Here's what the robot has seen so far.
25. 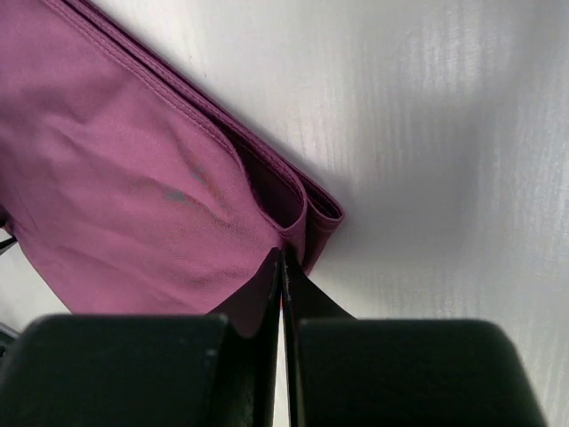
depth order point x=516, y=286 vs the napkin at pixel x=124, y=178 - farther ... the napkin at pixel x=124, y=178
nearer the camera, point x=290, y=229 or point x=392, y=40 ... point x=392, y=40
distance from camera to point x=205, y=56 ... 13 cm
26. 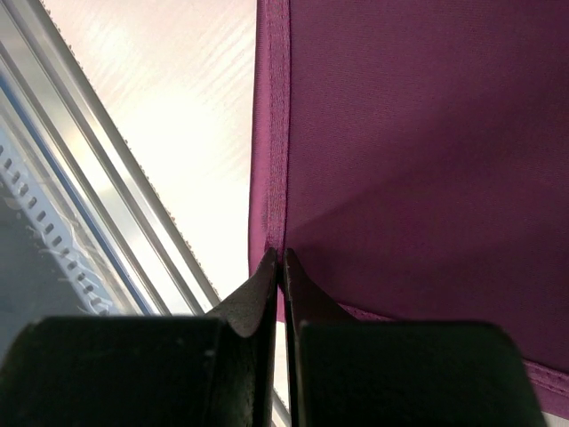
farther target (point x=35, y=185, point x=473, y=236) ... point x=35, y=185
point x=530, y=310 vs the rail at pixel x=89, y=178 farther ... the rail at pixel x=89, y=178
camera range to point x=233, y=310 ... 8 cm
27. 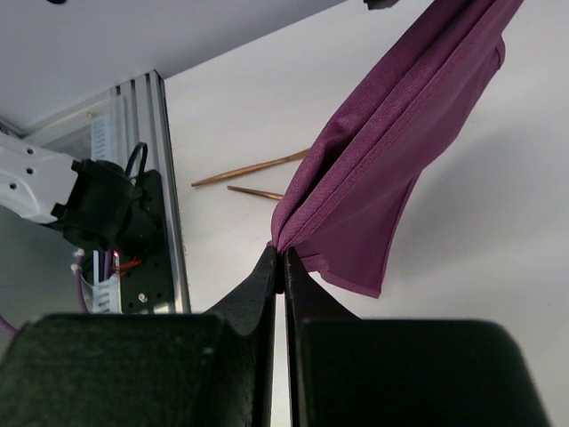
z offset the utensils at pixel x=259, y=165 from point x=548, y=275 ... 14 cm
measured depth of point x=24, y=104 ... 59 cm
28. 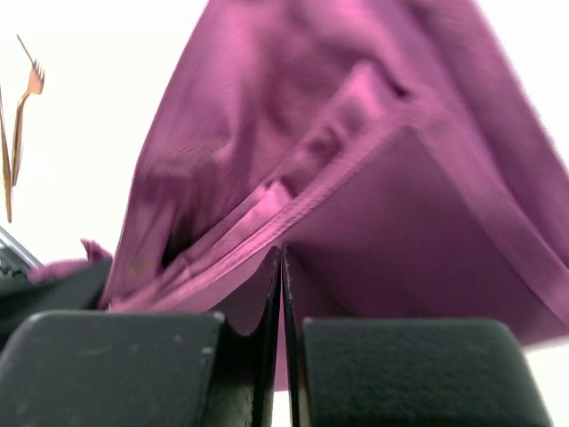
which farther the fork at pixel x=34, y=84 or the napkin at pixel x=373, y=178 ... the fork
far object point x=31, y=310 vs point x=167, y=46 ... point x=167, y=46
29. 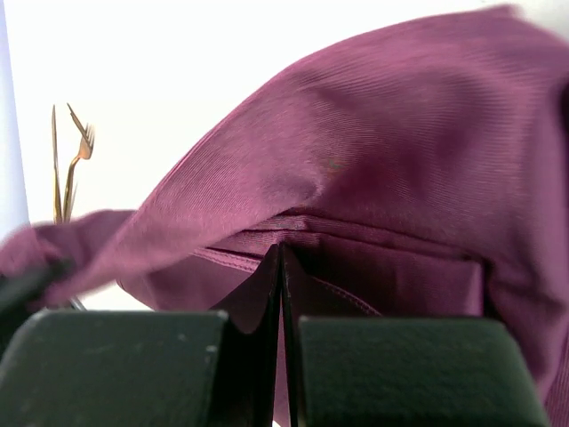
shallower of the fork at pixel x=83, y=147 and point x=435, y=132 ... point x=435, y=132
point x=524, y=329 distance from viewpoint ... 10 cm
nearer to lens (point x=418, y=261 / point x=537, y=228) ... point x=537, y=228
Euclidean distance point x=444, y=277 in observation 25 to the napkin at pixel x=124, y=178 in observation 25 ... 16 cm
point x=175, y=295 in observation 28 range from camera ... 19 cm
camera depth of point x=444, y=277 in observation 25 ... 12 cm
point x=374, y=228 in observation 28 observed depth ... 12 cm
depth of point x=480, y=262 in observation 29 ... 11 cm
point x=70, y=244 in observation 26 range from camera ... 26 cm
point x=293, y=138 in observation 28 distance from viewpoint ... 14 cm
